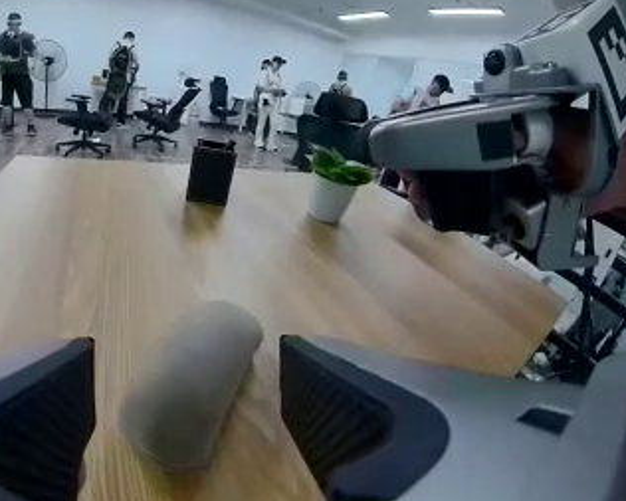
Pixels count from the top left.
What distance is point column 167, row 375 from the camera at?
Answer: Around 0.185m
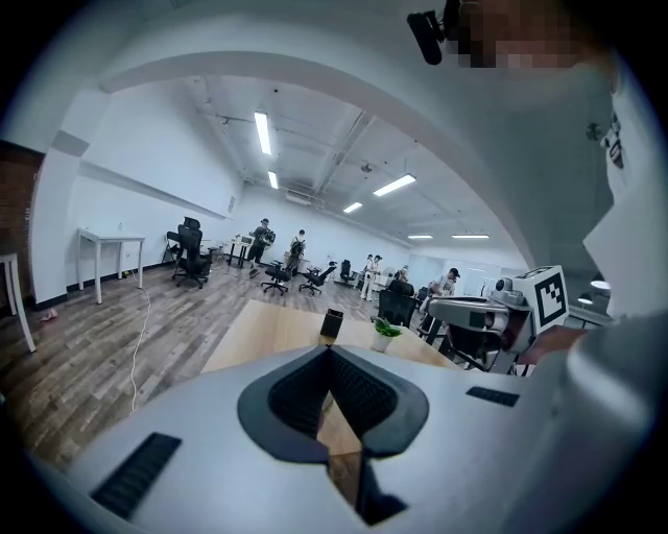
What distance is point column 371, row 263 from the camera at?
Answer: Around 5.197m
